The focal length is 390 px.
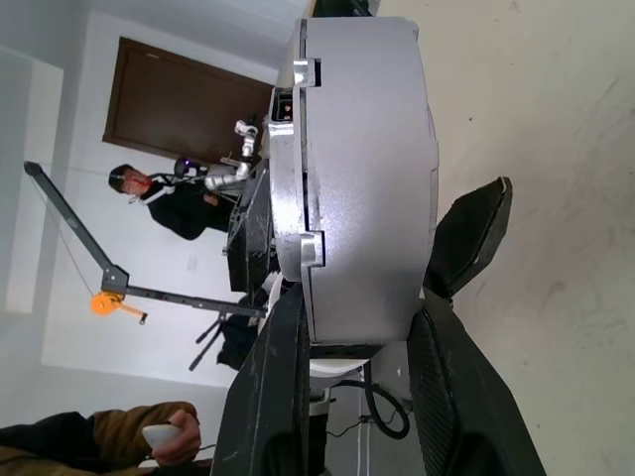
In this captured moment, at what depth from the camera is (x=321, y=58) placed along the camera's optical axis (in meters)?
0.081

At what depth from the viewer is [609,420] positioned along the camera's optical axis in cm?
16.4

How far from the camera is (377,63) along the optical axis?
0.080 m

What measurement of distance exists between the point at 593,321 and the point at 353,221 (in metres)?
0.165

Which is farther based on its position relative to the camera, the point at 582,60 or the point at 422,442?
the point at 582,60

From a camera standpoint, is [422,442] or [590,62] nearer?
[422,442]

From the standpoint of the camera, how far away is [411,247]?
2.93 inches

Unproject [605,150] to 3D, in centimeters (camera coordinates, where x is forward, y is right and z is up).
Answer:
(19.0, 14.2, 4.3)

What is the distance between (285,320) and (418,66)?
0.058 meters

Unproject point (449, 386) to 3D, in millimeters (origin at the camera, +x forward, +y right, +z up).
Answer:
(68, 23, -26)

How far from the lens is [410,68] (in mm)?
79

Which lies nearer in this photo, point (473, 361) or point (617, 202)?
point (473, 361)

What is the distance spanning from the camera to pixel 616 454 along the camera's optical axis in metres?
0.159

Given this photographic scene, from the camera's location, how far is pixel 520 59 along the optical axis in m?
0.260

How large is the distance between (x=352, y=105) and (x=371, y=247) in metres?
0.028

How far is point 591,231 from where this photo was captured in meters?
0.188

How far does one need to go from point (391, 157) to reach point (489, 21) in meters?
0.303
